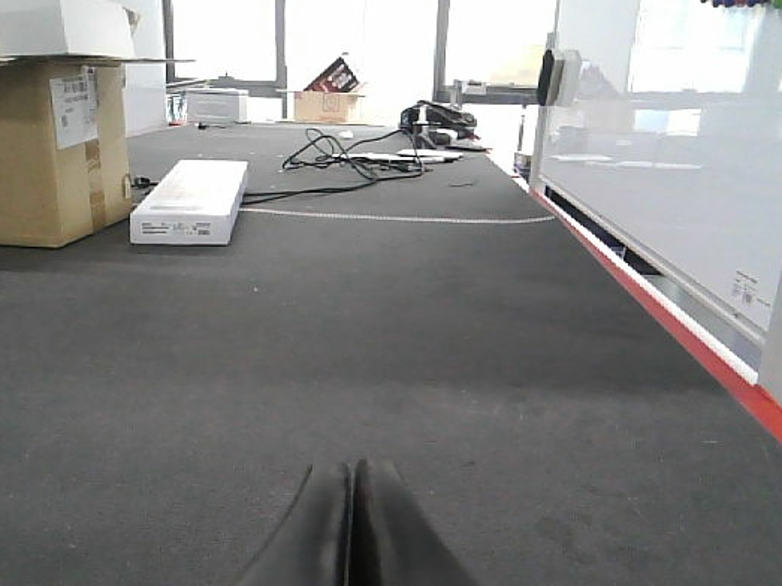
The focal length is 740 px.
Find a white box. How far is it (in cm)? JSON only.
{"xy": [192, 208], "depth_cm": 108.4}
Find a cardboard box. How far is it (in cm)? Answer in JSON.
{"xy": [5, 153], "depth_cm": 97.4}
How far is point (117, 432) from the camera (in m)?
0.53
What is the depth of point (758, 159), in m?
0.69
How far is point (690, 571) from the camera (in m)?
0.40
